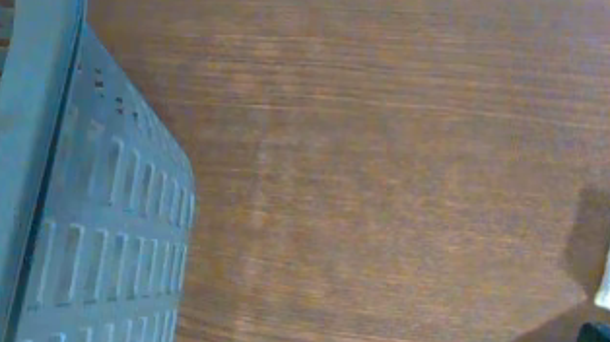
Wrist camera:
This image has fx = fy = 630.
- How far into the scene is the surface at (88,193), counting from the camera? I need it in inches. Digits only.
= 8.3
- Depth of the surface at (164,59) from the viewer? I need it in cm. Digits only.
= 45.3
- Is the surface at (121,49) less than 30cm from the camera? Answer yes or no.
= No
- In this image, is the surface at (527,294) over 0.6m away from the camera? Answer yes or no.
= No
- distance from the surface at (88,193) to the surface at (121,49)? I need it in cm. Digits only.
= 27.4
